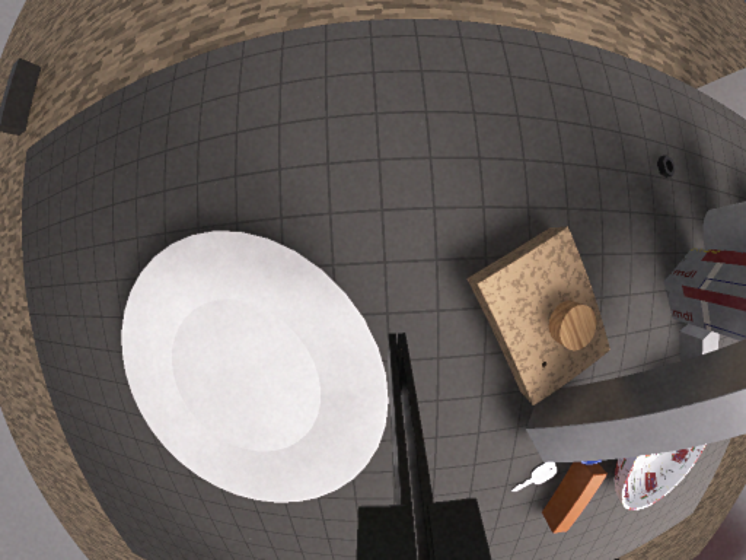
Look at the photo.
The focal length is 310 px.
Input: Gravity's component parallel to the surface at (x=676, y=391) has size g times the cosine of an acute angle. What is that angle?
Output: 0°
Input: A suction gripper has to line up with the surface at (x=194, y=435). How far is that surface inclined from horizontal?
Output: 18°
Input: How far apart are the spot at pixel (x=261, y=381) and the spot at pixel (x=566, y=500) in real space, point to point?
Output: 32.8 cm
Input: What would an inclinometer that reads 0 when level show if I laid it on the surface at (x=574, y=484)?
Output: 90°
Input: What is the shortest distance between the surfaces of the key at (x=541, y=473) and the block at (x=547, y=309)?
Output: 9.9 cm
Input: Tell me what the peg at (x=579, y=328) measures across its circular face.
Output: 3.3 cm
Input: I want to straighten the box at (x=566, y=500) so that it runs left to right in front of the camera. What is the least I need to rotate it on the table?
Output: 77°
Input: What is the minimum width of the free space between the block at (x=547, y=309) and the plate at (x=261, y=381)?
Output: 7.9 cm
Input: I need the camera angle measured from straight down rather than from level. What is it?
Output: 7°
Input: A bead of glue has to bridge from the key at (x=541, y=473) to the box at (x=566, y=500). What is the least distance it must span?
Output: 2.0 cm
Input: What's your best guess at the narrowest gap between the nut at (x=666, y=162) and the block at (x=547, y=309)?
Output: 15.8 cm
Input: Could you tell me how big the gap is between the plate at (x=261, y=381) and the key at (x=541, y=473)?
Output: 15.9 cm
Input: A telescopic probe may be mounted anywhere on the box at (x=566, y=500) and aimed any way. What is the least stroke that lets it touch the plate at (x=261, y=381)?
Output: 21.4 cm
